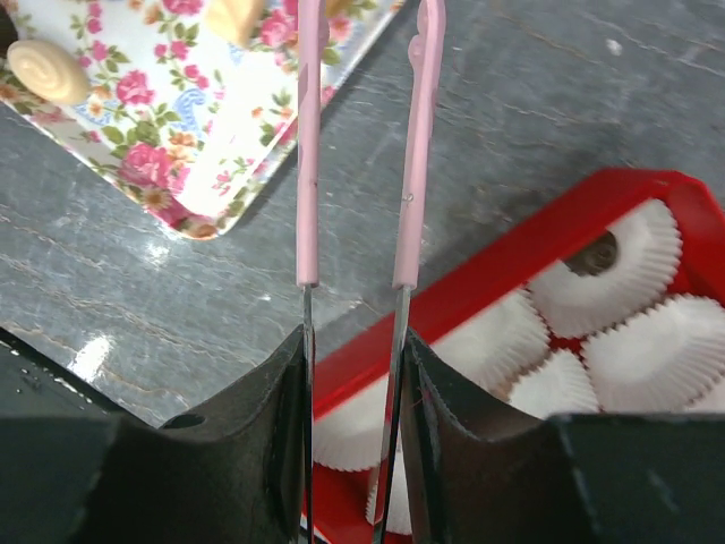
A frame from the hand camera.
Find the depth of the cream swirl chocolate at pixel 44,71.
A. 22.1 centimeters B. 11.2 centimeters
A
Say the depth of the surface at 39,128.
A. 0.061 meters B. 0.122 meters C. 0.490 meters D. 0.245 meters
D
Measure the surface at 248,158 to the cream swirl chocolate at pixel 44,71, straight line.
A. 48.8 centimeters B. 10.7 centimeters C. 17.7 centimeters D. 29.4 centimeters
B
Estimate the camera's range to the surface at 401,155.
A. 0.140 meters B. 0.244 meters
B
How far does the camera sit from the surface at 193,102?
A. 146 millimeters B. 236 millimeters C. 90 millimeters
B
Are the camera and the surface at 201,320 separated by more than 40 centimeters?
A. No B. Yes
A
